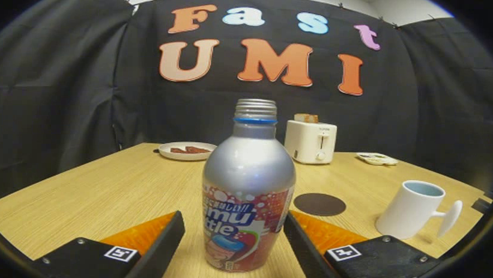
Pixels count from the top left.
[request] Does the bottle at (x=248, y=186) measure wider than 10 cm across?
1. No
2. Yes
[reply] 1
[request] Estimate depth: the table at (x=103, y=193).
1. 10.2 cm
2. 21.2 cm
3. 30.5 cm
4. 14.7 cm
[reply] 3
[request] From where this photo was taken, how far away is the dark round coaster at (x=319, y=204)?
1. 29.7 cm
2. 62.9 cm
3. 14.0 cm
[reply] 1
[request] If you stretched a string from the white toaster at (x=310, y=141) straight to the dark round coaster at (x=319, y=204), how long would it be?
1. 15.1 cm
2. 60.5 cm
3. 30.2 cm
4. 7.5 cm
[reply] 3
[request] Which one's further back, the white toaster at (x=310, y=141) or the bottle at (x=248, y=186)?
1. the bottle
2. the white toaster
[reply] 2
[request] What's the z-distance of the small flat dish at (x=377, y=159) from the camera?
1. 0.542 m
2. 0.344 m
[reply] 1
